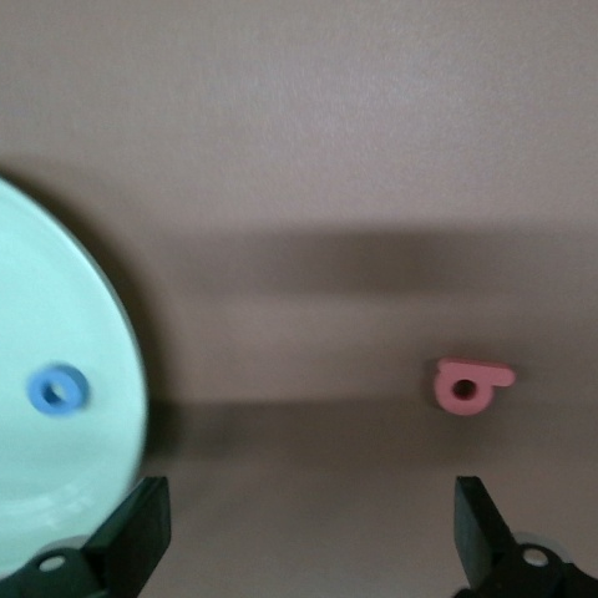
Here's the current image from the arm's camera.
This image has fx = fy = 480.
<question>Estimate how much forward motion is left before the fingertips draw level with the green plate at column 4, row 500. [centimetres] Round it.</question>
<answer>7</answer>
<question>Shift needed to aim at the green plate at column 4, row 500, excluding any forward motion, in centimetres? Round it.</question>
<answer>16 to the left / 4 down</answer>
